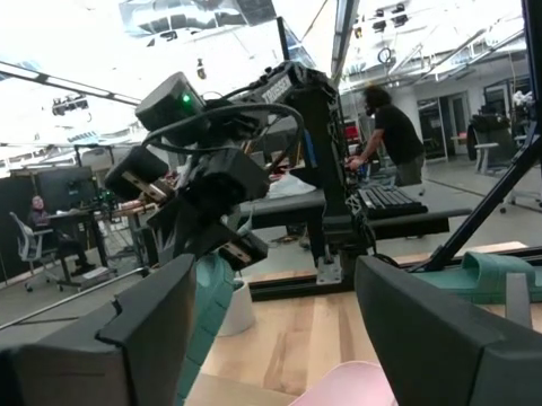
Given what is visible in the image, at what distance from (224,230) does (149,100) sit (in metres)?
0.161

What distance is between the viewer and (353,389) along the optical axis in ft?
1.058

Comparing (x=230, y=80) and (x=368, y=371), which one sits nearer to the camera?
(x=368, y=371)

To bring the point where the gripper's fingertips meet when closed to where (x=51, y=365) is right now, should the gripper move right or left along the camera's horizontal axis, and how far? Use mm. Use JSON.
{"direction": "left", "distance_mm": 26}

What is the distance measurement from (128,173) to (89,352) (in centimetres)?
31.2

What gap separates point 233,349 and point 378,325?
559mm

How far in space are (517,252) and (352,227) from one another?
0.345 m

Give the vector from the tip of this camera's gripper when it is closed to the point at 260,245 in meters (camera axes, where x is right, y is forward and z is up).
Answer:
(-0.015, 0.297, -0.027)

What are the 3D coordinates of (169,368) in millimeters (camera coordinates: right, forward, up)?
(-22, 78, -36)

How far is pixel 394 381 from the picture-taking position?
0.086 meters

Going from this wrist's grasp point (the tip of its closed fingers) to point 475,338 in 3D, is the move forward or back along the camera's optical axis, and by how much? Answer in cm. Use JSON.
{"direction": "back", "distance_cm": 4.8}

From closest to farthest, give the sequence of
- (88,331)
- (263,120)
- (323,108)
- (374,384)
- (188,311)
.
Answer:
(88,331) < (188,311) < (374,384) < (263,120) < (323,108)

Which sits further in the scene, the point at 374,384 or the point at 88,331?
the point at 374,384

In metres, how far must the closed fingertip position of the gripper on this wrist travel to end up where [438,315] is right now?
0.049

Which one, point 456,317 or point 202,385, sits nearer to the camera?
point 456,317

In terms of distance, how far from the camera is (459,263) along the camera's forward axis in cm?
77.1

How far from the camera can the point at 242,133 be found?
43.9 centimetres

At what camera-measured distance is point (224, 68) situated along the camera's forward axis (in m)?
4.767

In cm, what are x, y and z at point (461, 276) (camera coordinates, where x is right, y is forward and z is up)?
(33.5, 67.0, -13.1)

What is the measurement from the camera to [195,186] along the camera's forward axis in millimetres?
352

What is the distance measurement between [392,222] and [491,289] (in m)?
0.455

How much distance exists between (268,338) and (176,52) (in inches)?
189.14

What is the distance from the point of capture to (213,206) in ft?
1.185

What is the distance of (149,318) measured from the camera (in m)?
0.066

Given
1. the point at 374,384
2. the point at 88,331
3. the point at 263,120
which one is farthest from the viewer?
the point at 263,120

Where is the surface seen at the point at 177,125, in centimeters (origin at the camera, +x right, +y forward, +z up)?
(-9.8, 37.7, 8.1)

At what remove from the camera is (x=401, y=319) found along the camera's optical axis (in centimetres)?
8.3
